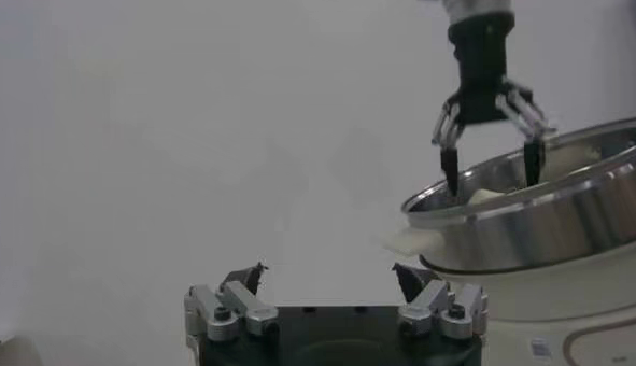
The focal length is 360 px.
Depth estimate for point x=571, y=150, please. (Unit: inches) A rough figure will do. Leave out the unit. 19
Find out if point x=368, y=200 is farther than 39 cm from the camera yes
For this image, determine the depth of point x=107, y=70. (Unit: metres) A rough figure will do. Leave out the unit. 0.59
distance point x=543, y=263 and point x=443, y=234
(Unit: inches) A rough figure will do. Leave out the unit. 3
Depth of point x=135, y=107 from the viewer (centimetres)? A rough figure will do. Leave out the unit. 60
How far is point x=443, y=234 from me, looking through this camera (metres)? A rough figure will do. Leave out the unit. 0.35
